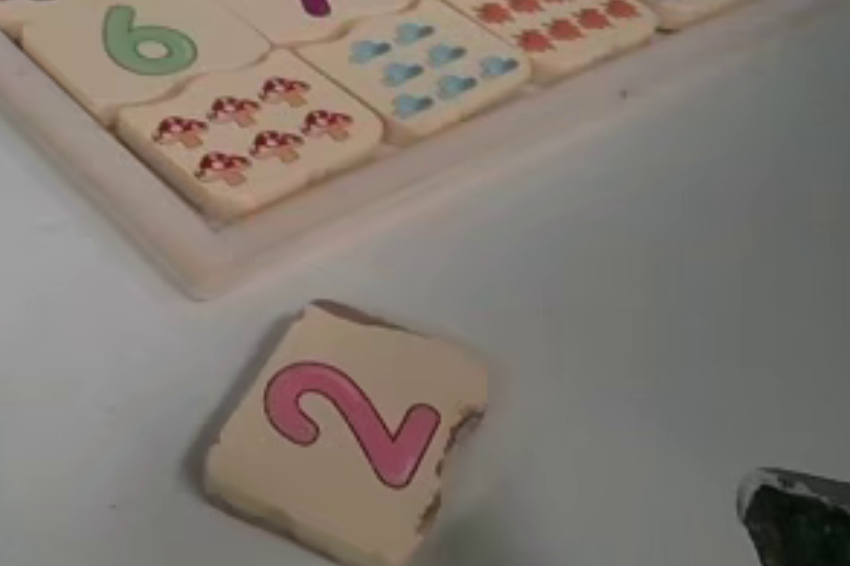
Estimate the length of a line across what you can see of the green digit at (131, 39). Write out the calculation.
Real span ~ 1.7 cm
Endpoints: (101, 24), (187, 67)
Span in the image = sqrt((187 - 101)**2 + (67 - 24)**2) = 96 px
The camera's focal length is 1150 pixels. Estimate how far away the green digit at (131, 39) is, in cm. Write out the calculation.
Distance = focal length * real span / span in the image = 1150 * 1.7 / 96 = 20.4 cm
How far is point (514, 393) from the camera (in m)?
0.157
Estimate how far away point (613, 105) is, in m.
0.207
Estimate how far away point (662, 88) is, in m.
0.213
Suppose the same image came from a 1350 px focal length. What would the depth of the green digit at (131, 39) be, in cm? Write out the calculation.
Distance = focal length * real span / span in the image = 1350 * 1.7 / 96 = 23.9 cm
